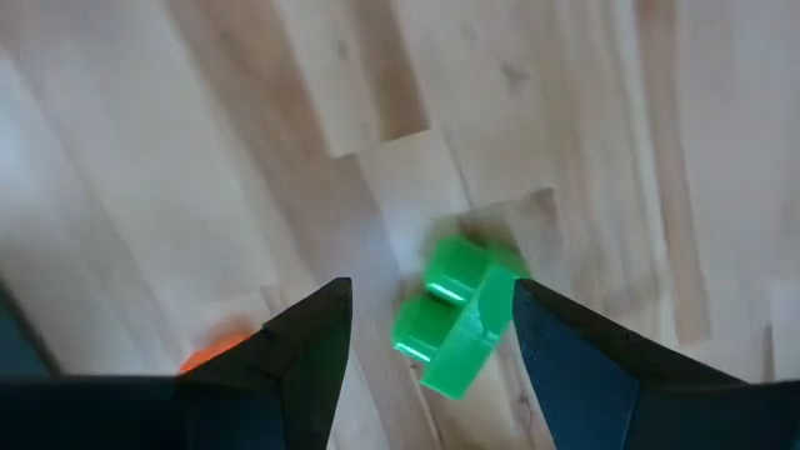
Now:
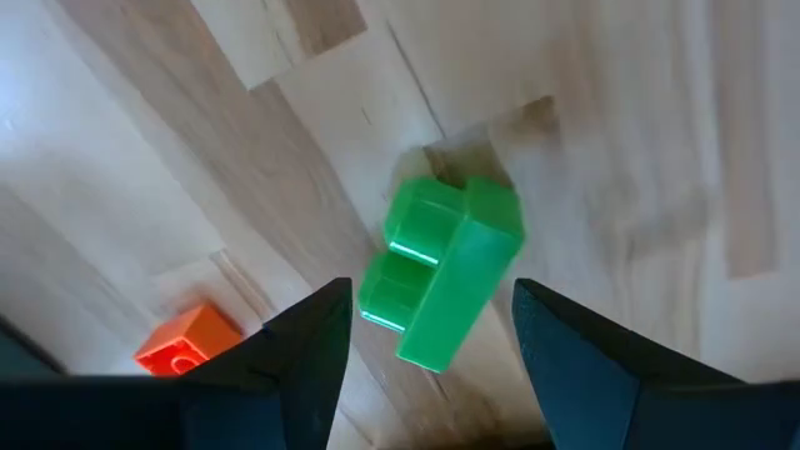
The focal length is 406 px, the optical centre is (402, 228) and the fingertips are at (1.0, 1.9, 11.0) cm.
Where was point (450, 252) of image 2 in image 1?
[475, 295]
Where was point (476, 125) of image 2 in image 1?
[497, 203]
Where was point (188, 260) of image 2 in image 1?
[241, 292]
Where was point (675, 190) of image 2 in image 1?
[636, 268]
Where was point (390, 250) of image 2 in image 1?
[427, 291]
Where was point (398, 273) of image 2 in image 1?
[431, 311]
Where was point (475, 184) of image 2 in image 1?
[494, 246]
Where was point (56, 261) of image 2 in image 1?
[120, 285]
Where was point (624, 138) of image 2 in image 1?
[601, 224]
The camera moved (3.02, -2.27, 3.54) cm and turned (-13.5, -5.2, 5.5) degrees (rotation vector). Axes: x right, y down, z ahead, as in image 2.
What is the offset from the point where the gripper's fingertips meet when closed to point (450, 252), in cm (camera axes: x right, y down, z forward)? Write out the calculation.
In image 1: (475, 295)
Lens distortion: small
Without the rotation = (475, 295) rotated by (13.5, 5.2, -5.5) degrees = (515, 190)
Parallax in x = 515 - 450 = 65 px
Pixels from centre = 515 - 402 = 113 px
Depth = (focal length × move right - pixels from centre × move ahead) / parallax = (406 × 3.02 - 113 × 3.54) / 65 = (1226.12 - 400.02) / 65 = 826.1 / 65 = 12.7 cm
Right of the camera = (x - centre x) × depth / focal length = (450 - 402) × 12.7 / 406 = 1.5 cm
Down from the camera = (y - centre y) × depth / focal length = (252 - 228) × 12.7 / 406 = 0.8 cm
From the fingertips = (right, down, depth) - fingertips = (1.5, 0.8, 12.7) - (1.0, 1.9, 11.0) = (0.5, -1.1, 1.7) cm
Between the fingers? no
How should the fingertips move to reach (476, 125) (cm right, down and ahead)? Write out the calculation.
In image 1: (497, 203)
Lens distortion: small
Without the rotation = (497, 203) rotated by (13.5, 5.2, -5.5) degrees = (535, 90)
Parallax in x = 535 - 476 = 59 px
Pixels from centre = 535 - 402 = 133 px
Depth = (focal length × move right - pixels from centre × move ahead) / parallax = (406 × 3.02 - 133 × 3.54) / 59 = (1226.12 - 470.82) / 59 = 755.3 / 59 = 12.8 cm
Right of the camera = (x - centre x) × depth / focal length = (476 - 402) × 12.8 / 406 = 2.3 cm
Down from the camera = (y - centre y) × depth / focal length = (125 - 228) × 12.8 / 406 = -3.2 cm
From the fingertips = (right, down, depth) - fingertips = (2.3, -3.2, 12.8) - (1.0, 1.9, 11.0) = (1.3, -5.1, 1.8) cm
Between the fingers? no
